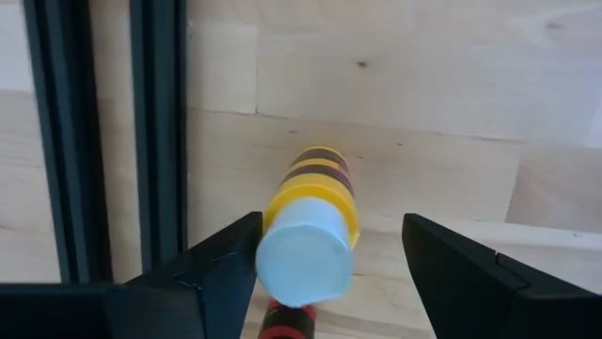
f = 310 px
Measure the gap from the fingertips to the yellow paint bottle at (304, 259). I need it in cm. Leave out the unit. 2.8
